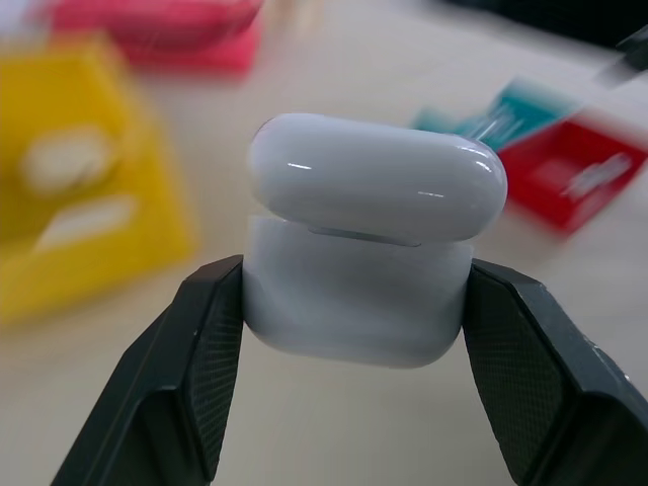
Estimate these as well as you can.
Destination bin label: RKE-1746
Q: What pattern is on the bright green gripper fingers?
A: The fingers are black, not green; their pads are finely textured.
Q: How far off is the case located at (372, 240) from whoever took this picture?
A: That's 85 millimeters.
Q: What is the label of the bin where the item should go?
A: RKE-1746
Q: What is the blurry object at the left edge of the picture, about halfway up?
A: A yellow box or bin
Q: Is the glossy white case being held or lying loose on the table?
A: It is being held between the two gripper fingers.
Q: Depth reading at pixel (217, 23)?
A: Looks like 419 millimeters.
